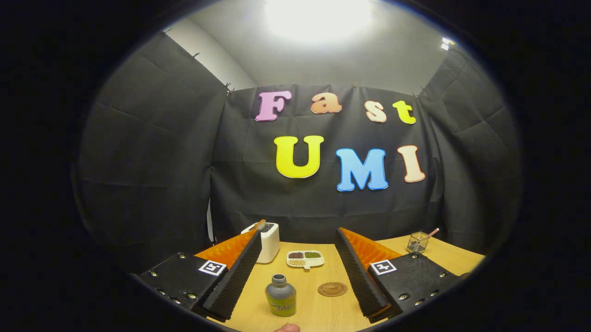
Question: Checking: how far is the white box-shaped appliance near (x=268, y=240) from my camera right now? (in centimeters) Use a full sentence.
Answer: The depth of the white box-shaped appliance near (x=268, y=240) is 48.4 centimeters.

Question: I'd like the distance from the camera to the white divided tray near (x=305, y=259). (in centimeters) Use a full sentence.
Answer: The white divided tray near (x=305, y=259) is at a depth of 51.3 centimeters.

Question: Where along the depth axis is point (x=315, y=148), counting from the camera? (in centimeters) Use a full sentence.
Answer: From the viewpoint of this photo, point (x=315, y=148) is 90.2 centimeters away.

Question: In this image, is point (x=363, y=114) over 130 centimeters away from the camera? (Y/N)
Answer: N

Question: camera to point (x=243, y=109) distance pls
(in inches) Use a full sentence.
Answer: From the viewpoint of this photo, point (x=243, y=109) is 39.5 inches away.

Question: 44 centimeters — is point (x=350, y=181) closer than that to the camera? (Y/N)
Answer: N

